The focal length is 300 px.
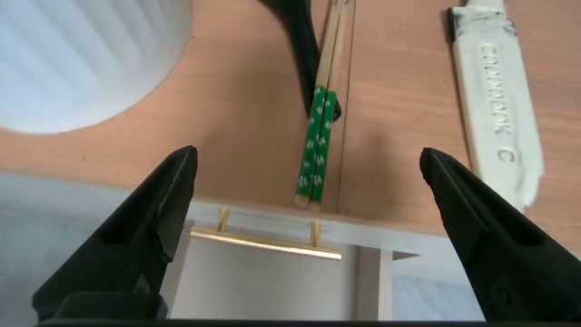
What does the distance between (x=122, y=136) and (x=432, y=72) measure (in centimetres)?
19.7

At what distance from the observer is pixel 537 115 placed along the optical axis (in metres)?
0.185

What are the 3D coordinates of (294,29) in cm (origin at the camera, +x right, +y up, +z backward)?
(0.4, 8.9, -19.9)

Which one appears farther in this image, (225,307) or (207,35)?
(225,307)

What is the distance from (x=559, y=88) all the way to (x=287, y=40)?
182mm

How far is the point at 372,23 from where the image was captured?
0.688 feet

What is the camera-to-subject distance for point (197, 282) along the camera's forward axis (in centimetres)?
53.1

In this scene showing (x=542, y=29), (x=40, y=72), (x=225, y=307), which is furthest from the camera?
(x=225, y=307)

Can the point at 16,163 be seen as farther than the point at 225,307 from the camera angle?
No

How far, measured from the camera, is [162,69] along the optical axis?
0.627 ft

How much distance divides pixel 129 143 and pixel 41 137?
0.052m

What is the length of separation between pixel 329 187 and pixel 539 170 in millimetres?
121

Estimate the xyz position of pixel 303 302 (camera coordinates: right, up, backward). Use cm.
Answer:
(2.5, -24.3, -51.6)

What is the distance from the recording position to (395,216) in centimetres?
16.0

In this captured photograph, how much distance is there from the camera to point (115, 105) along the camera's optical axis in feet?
0.594

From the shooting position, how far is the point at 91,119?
17.7 centimetres

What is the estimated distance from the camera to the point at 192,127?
0.579 feet

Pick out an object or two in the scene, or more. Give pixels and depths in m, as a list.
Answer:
- spoon [300,36]: 0.197 m
- knife [495,100]: 0.182 m
